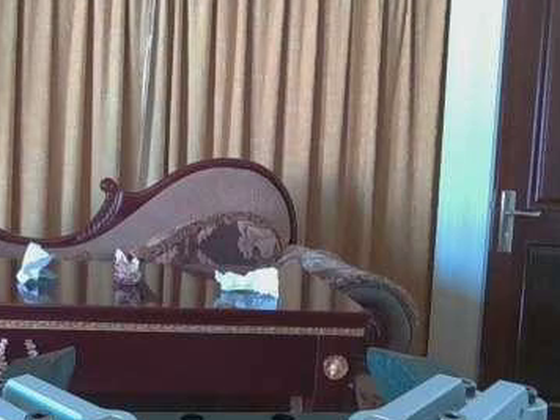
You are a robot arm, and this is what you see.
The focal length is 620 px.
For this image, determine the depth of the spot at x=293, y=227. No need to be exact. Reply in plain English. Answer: I'd estimate 2.7 m.
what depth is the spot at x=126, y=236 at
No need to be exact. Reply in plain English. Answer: Maybe 2.5 m.
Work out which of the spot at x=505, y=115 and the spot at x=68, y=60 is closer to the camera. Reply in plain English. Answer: The nearer one is the spot at x=505, y=115.
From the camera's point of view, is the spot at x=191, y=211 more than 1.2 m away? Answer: Yep.
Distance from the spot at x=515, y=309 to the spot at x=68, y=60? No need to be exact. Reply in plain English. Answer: Best guess: 2.3 m.
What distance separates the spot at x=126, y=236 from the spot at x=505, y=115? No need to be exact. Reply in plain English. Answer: It comes to 1.6 m.
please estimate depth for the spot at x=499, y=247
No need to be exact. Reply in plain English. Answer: I'd say 2.5 m.
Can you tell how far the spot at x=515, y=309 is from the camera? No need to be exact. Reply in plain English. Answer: 2.5 m from the camera.
